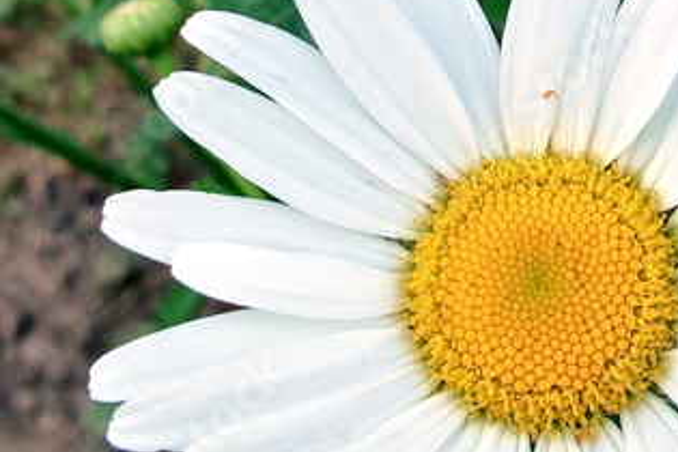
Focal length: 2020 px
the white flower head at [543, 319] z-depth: 18.1cm
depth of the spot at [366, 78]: 17.3cm
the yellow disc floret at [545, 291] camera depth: 18.1cm
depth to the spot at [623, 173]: 18.2cm
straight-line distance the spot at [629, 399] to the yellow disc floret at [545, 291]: 1.2cm
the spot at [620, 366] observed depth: 17.9cm
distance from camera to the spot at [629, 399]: 18.0cm
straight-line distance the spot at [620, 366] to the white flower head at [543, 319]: 0.8cm
